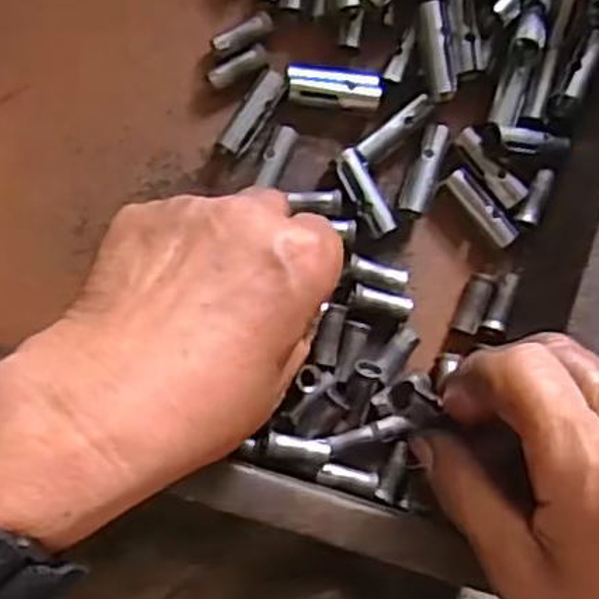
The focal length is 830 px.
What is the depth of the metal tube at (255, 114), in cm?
33.6
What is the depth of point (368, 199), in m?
0.333
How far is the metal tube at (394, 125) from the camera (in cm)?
33.7
